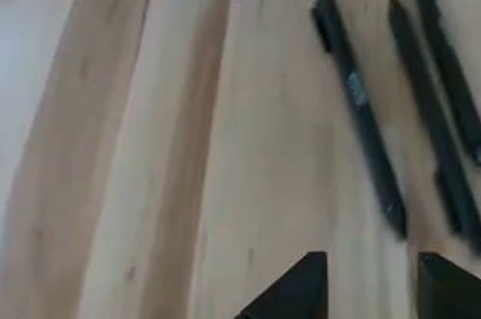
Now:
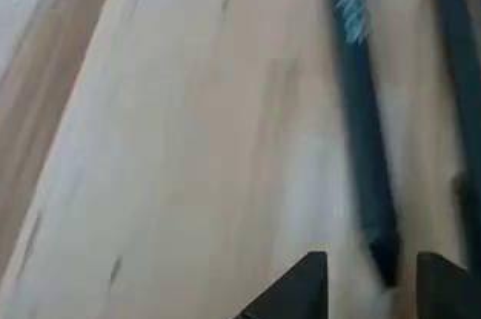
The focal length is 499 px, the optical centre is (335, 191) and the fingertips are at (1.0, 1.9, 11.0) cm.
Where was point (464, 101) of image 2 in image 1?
[432, 124]
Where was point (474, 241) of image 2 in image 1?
[450, 208]
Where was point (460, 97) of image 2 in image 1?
[429, 122]
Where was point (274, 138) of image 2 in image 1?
[325, 169]
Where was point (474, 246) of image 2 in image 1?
[450, 209]
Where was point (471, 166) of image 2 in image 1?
[441, 165]
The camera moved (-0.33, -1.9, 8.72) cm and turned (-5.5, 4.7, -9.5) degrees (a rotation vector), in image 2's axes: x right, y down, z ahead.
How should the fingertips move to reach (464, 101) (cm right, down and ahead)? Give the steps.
In image 1: (432, 124)
Lens distortion: small
With the camera's turn undone = (432, 124) rotated by (5.5, -4.7, 9.5) degrees = (405, 90)
Disparity in x = 405 - 464 = -59 px
Pixels from centre = 405 - 335 = 70 px
Depth = (focal length × move right - pixels from centre × move ahead) / disparity = (499 × (-0.33) - 70 × 8.72) / (-59) = (-164.67 - 610.4) / (-59) = -775.07 / (-59) = 13.1 cm
Right of the camera = (x - centre x) × depth / focal length = (464 - 335) × 13.1 / 499 = 3.4 cm
Down from the camera = (y - centre y) × depth / focal length = (101 - 191) × 13.1 / 499 = -2.4 cm
Offset = (right, down, depth) - fingertips = (3.4, -2.4, 13.1) - (1.0, 1.9, 11.0) = (2.4, -4.3, 2.1) cm
Would the fingertips close on that exact spot? no
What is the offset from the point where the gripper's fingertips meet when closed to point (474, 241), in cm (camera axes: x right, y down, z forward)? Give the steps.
In image 1: (450, 208)
Lens distortion: small
With the camera's turn undone = (450, 208) rotated by (5.5, -4.7, 9.5) degrees = (407, 175)
Disparity in x = 407 - 474 = -67 px
Pixels from centre = 407 - 335 = 72 px
Depth = (focal length × move right - pixels from centre × move ahead) / disparity = (499 × (-0.33) - 72 × 8.72) / (-67) = (-164.67 - 627.84) / (-67) = -792.51 / (-67) = 11.8 cm
Right of the camera = (x - centre x) × depth / focal length = (474 - 335) × 11.8 / 499 = 3.3 cm
Down from the camera = (y - centre y) × depth / focal length = (241 - 191) × 11.8 / 499 = 1.2 cm
Offset = (right, down, depth) - fingertips = (3.3, 1.2, 11.8) - (1.0, 1.9, 11.0) = (2.3, -0.7, 0.8) cm
Would the fingertips close on that exact spot? maybe
